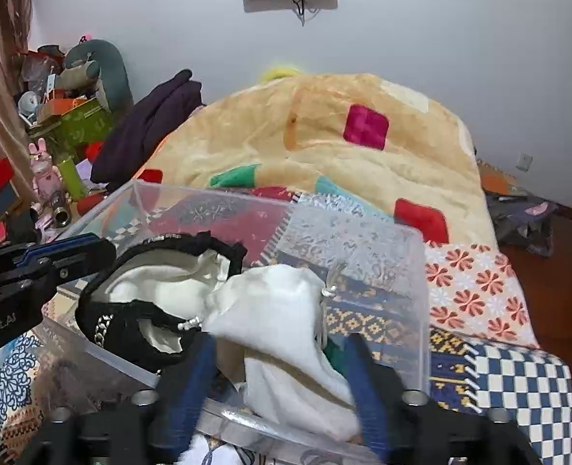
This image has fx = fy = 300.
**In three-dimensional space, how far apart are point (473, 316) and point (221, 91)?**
About 148.0 cm.

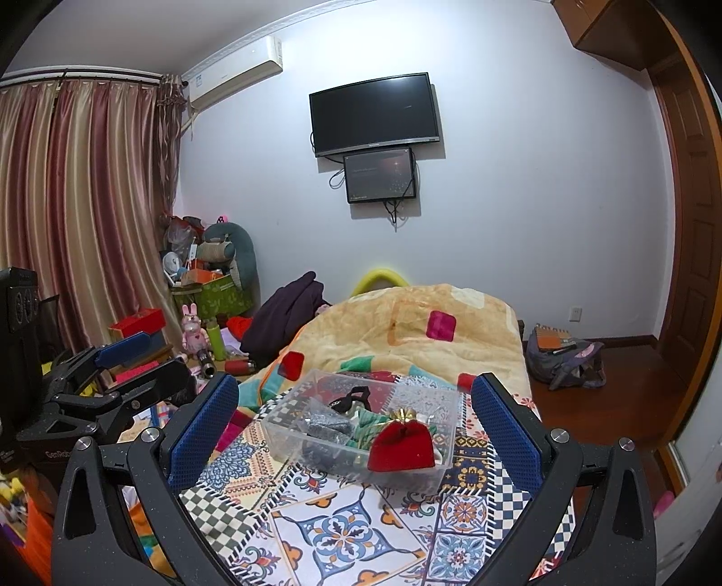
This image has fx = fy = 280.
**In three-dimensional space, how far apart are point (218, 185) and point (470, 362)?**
About 203.6 cm.

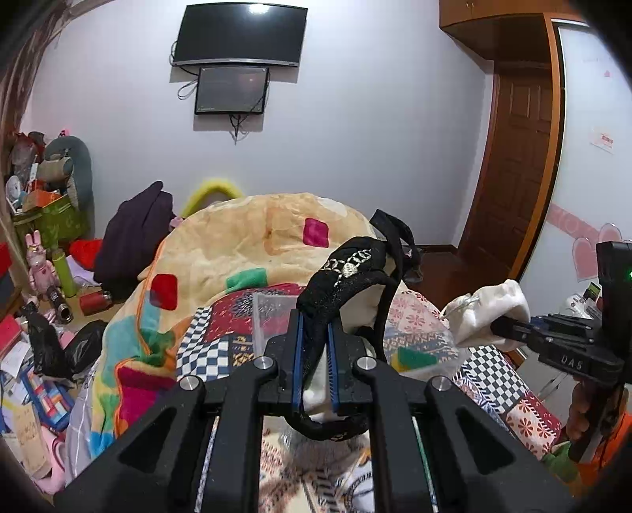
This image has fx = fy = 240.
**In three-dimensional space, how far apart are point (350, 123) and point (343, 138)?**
About 10.8 cm.

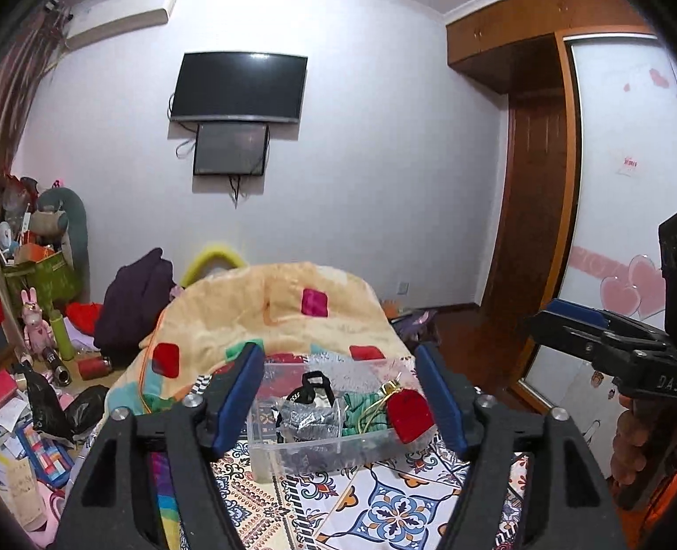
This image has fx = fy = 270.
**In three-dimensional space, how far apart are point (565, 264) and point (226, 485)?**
About 145.2 cm.

